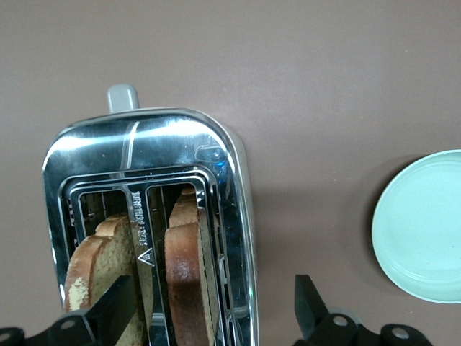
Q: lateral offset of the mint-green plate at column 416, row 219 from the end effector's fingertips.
right: 10.0 inches
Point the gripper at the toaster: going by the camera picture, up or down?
up
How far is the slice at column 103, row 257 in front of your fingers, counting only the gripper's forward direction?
0.7 inches
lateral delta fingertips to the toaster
left: 2.5 inches
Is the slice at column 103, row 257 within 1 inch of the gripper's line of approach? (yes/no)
no
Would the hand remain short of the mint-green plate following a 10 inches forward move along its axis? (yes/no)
no
